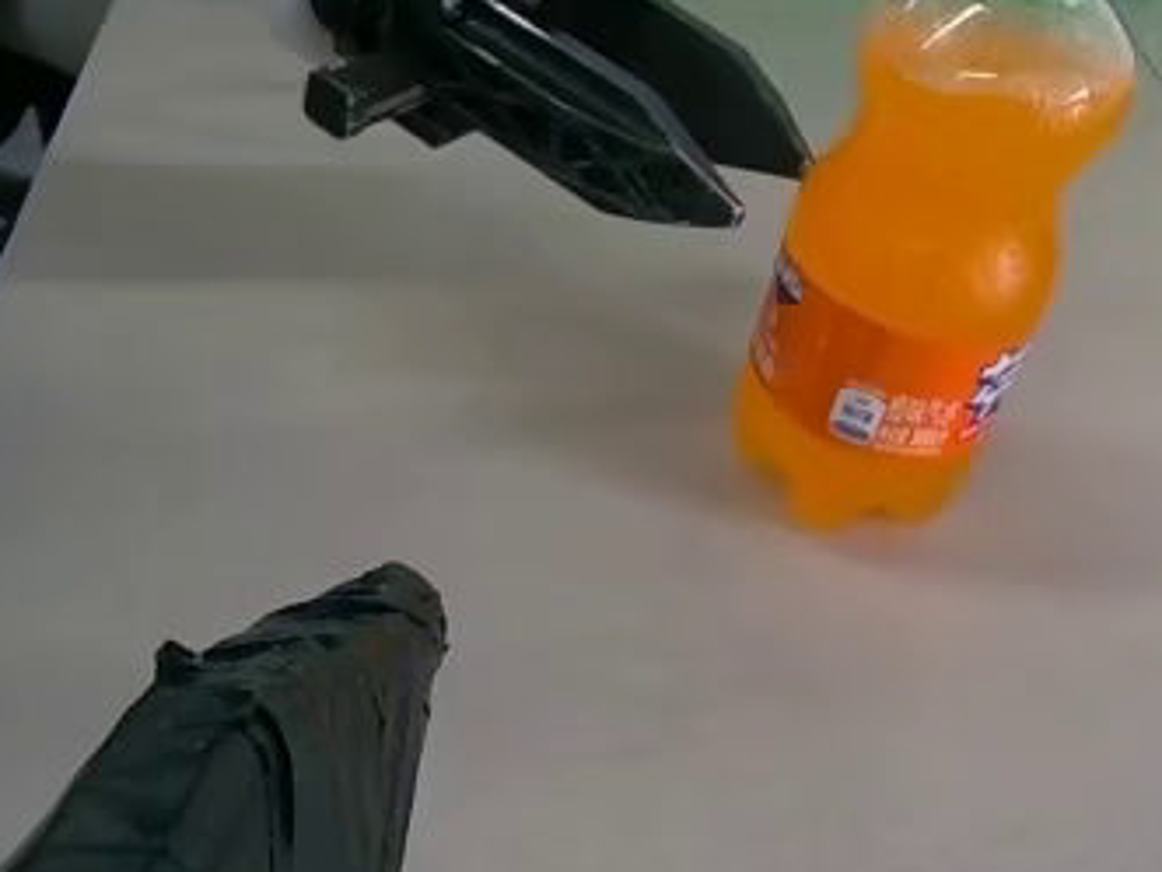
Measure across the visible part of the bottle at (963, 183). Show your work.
True span ~ 4.9 cm
Edges: (840, 134), (1063, 224)
Apparent span = sqrt((1063 - 840)**2 + (224 - 134)**2) = 240 px
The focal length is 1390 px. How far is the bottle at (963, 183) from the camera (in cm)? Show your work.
Depth = focal length * true span / apparent span = 1390 * 4.9 / 240 = 28.4 cm
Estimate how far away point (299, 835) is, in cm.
7.4
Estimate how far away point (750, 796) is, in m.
0.280
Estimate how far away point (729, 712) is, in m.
0.294
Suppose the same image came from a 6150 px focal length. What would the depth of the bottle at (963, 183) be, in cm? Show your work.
Depth = focal length * true span / apparent span = 6150 * 4.9 / 240 = 125.6 cm
